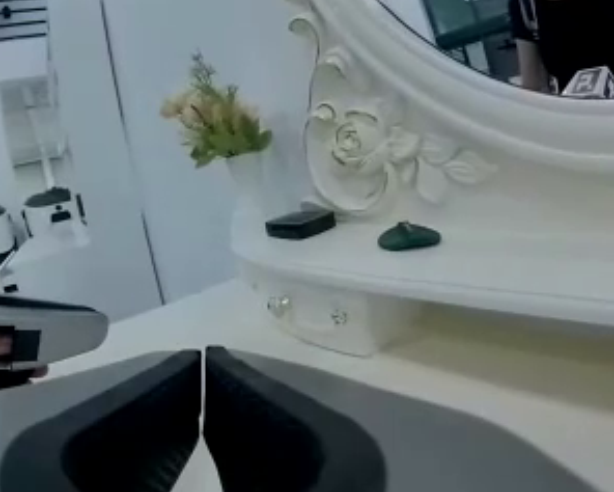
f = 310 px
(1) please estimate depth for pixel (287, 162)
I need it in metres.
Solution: about 0.46 m
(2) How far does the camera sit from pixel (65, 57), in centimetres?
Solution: about 88 cm
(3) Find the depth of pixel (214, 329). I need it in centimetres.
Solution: about 37 cm
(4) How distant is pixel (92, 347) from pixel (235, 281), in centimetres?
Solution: about 35 cm
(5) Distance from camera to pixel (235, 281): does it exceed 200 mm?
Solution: yes
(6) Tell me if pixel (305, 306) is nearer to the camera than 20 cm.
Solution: no
